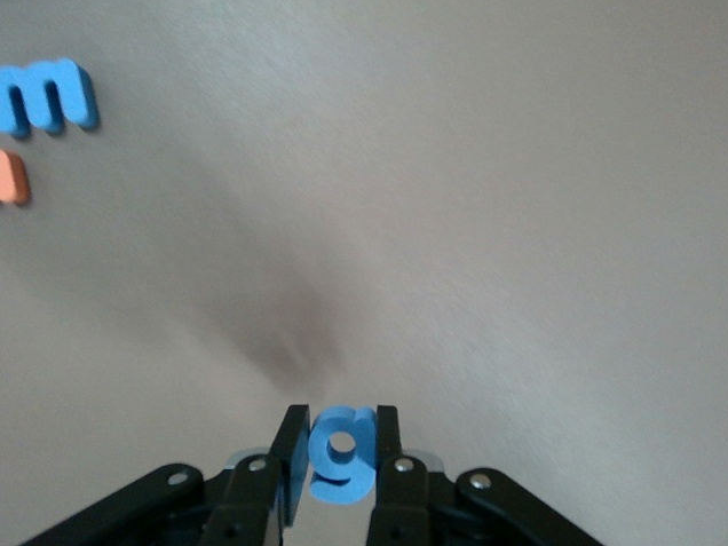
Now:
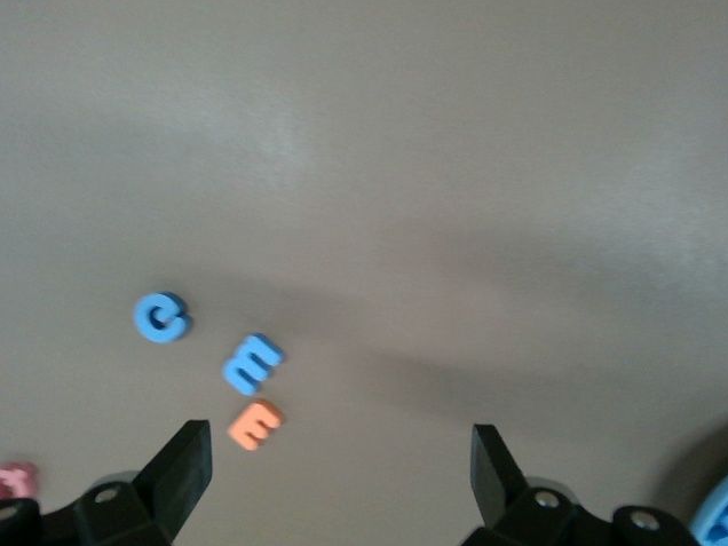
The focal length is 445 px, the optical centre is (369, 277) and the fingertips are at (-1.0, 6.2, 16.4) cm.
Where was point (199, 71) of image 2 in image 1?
out of view
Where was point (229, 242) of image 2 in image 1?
out of view
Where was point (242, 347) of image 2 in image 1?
[44, 65]
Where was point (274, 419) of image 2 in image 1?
[11, 191]
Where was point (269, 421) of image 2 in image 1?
[3, 190]
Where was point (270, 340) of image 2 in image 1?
[92, 88]
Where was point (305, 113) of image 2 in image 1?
out of view
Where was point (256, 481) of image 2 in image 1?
out of view
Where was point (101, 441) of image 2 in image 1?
out of view
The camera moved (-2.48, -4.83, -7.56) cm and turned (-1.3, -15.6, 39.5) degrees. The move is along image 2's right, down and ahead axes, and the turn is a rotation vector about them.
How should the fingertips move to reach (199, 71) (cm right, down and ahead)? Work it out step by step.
In image 1: out of view, so can't triangulate
Estimated depth ≈ 25.8 cm
Right of the camera ≈ -10.0 cm
Down from the camera ≈ -12.1 cm
Offset = (right, down, depth) − fingertips = (-10.0, -12.1, 25.8) − (-1.0, 6.2, 16.4) = (-9.0, -18.3, 9.4) cm
Between the fingers? no
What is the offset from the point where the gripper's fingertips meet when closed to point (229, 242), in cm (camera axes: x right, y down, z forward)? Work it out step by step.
In image 1: out of view, so can't triangulate
Estimated depth ≈ 27.5 cm
Right of the camera = (x − centre x) × depth ÷ focal length = (229 − 369) × 27.5 ÷ 445 = -8.7 cm
Down from the camera = (y − centre y) × depth ÷ focal length = (242 − 277) × 27.5 ÷ 445 = -2.2 cm
Offset = (right, down, depth) − fingertips = (-8.7, -2.2, 27.5) − (-1.0, 6.2, 16.4) = (-7.7, -8.4, 11.1) cm
Between the fingers? no
